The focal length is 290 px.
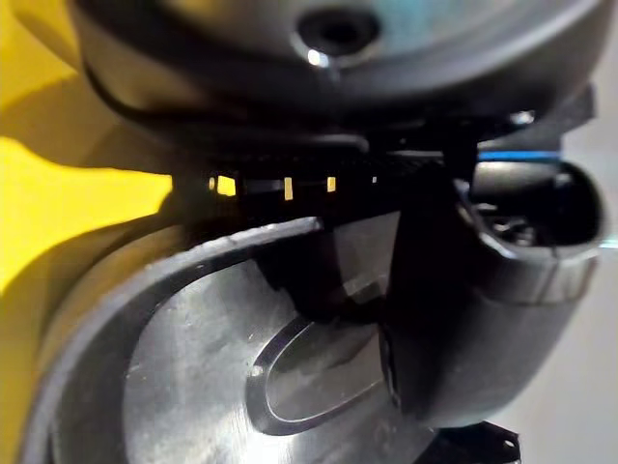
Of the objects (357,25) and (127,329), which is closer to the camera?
(357,25)

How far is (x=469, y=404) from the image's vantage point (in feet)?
0.21

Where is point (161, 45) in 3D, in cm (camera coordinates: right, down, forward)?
(-2.3, -2.9, 4.1)

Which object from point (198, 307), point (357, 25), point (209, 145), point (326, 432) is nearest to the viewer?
point (357, 25)

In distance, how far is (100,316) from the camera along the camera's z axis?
5.2 cm

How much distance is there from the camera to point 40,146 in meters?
0.07

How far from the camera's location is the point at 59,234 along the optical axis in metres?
0.07

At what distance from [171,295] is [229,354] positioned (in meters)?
0.03

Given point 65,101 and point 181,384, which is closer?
point 65,101

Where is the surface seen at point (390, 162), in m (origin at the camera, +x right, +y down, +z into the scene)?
(0.015, -0.019, 0.066)

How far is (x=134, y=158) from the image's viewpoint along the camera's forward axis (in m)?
0.08

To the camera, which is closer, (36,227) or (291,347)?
(36,227)

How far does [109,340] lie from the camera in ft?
0.20

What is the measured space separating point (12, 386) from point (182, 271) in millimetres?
59

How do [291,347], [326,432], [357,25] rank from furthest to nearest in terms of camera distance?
[326,432]
[291,347]
[357,25]

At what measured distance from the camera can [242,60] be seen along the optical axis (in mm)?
42

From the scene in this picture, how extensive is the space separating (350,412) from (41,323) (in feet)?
0.39

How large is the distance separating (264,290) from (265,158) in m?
0.05

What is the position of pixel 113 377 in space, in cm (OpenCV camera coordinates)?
(-5.4, 3.3, 7.5)

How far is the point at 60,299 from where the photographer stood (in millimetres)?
71

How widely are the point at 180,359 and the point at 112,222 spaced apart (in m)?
0.04

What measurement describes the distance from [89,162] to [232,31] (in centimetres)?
6.0

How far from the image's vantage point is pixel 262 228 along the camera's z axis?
0.07 m
